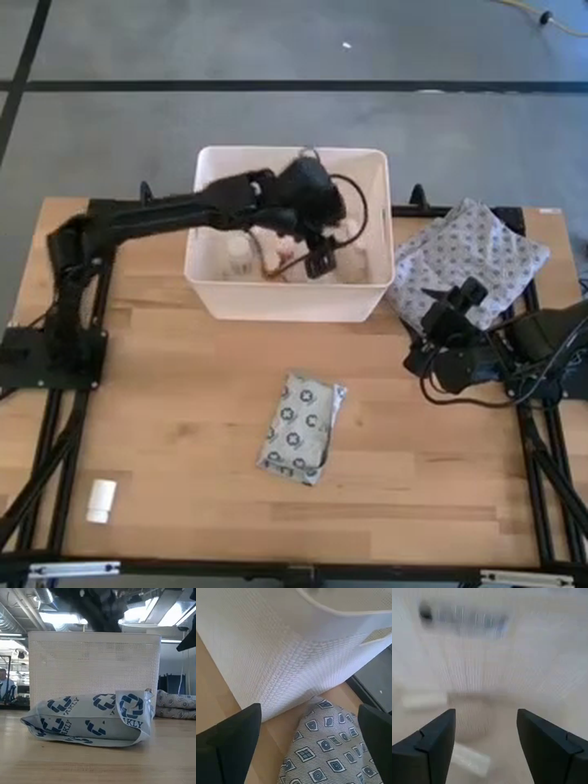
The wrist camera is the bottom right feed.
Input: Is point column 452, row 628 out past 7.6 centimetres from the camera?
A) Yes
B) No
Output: A) Yes
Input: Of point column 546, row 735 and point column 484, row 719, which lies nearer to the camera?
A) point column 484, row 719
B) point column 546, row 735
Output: B) point column 546, row 735
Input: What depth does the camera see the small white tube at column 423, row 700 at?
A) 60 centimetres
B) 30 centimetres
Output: B) 30 centimetres
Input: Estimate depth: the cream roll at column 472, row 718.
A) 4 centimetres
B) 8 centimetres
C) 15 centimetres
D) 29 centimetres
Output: D) 29 centimetres
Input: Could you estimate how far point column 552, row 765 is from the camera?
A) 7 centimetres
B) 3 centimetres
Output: A) 7 centimetres
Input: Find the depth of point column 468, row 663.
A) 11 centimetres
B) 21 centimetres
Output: B) 21 centimetres
